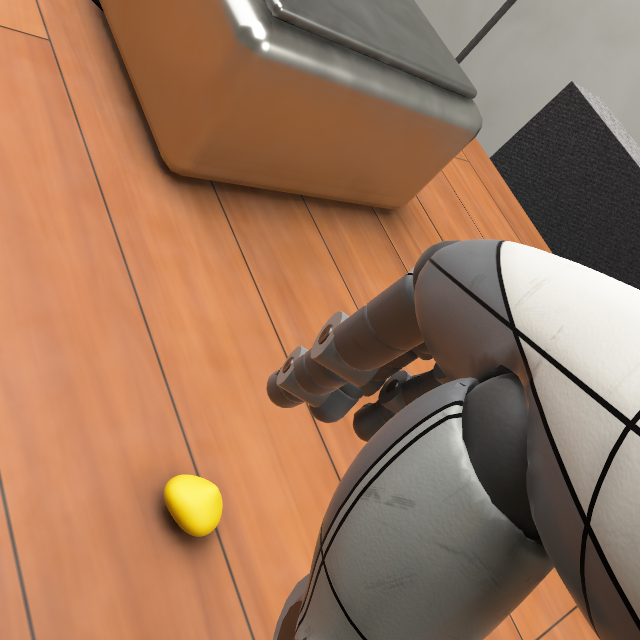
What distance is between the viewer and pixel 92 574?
36.6cm

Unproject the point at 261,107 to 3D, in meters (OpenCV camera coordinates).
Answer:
(-0.054, -0.196, 0.565)

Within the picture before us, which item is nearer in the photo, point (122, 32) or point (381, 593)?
point (381, 593)

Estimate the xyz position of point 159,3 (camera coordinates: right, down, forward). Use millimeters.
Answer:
(-155, -307, 592)

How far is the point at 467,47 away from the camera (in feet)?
7.255

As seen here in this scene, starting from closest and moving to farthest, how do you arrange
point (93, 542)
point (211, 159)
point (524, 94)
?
point (93, 542) → point (211, 159) → point (524, 94)

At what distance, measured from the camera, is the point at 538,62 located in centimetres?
201.1

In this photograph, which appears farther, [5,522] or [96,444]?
[96,444]

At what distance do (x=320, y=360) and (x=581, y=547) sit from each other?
0.386ft

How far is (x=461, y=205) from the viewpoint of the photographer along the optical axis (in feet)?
3.356

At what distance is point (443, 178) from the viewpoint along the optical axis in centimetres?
104.2

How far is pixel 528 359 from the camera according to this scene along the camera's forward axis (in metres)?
0.085

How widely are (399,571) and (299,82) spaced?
534mm

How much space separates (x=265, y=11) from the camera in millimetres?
523

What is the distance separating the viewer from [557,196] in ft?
4.467

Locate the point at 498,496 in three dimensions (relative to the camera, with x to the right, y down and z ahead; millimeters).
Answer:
(24, 24, 82)

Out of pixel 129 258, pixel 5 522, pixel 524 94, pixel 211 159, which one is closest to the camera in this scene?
pixel 5 522

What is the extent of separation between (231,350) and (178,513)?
170mm

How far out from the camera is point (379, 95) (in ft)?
2.035

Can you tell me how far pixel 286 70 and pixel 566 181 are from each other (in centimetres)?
99.4

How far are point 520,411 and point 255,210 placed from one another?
1.995ft

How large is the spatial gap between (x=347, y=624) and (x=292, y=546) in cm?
38.8

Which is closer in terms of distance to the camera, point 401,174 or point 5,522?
point 5,522
